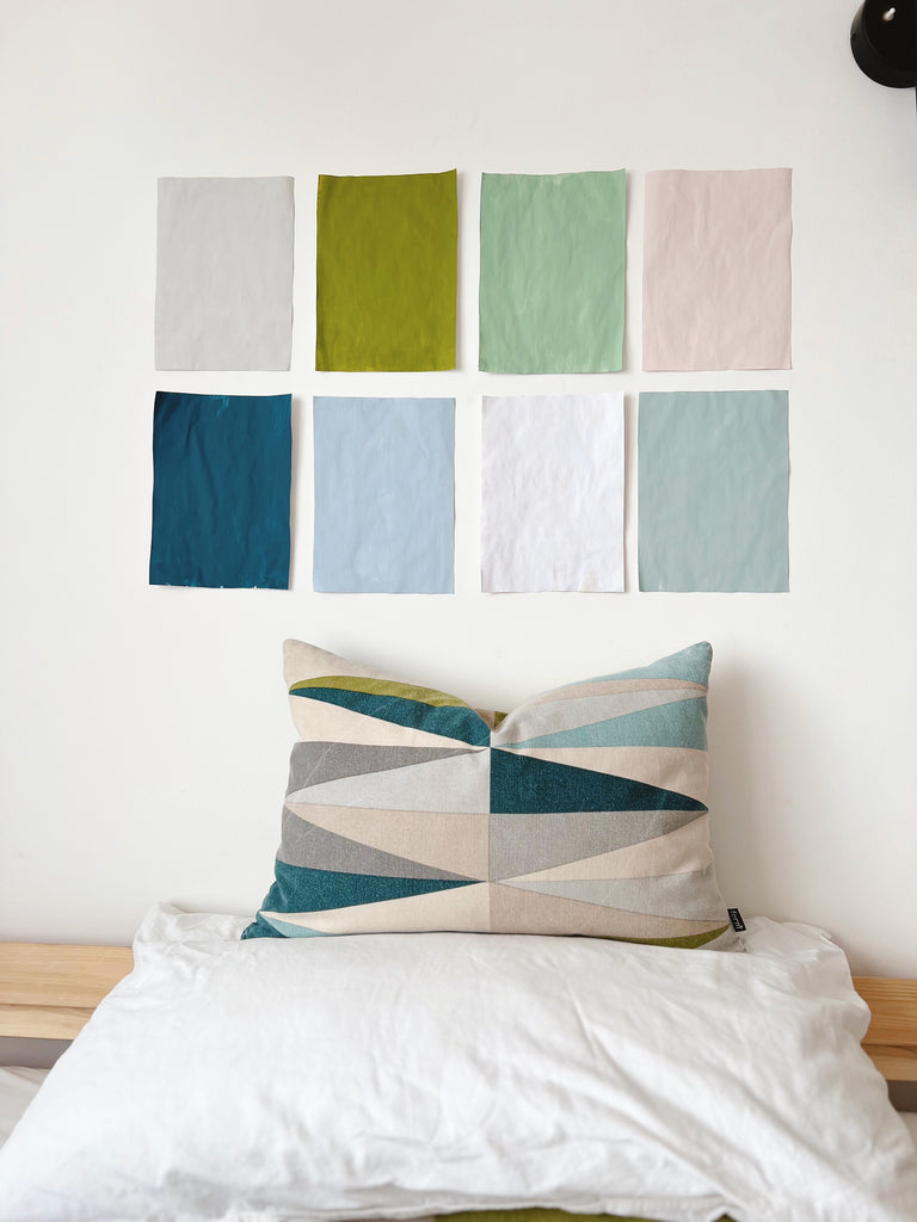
(1) How far apart, point to point, are point <154, 726> and the mint green paper swatch at <552, 272>? Report lengths in m.
Solution: Approx. 0.92 metres
(2) Depth reading at the pale pink fabric swatch at <717, 270>? Report lengths in m.
Solution: Approx. 1.87 metres
(3) How far apart, point to point, are the geometric pattern pillow at <499, 809> and the pale pink fabric swatch at <717, 270>? Report lengths in m.
Solution: Approx. 0.87 metres
(4) How far does the camera sit from the geometric pattern pillow at <499, 809>? Report lengths in m.
Solution: Approx. 1.64 metres
(5) What distance separates point <583, 284> from point <783, 302>? Report lengths in m.
Solution: Approx. 0.30 metres
